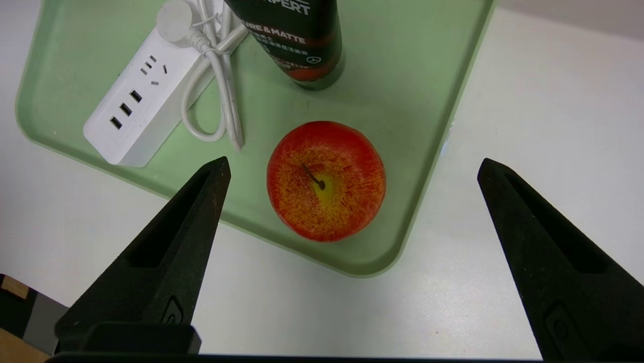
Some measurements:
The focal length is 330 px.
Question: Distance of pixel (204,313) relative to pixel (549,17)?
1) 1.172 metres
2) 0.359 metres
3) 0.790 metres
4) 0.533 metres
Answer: 2

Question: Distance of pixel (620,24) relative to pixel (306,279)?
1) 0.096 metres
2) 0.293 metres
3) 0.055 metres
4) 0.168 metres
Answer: 2

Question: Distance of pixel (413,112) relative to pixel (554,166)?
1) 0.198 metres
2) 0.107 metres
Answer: 2

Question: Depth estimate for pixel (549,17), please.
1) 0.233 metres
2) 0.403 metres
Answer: 1

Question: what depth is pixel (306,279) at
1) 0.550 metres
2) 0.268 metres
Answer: 2

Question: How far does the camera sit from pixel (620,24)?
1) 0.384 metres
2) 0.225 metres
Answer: 2

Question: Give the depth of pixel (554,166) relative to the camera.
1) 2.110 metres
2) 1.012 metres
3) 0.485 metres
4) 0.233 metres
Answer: 4

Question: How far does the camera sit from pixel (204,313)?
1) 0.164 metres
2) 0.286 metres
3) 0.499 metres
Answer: 2

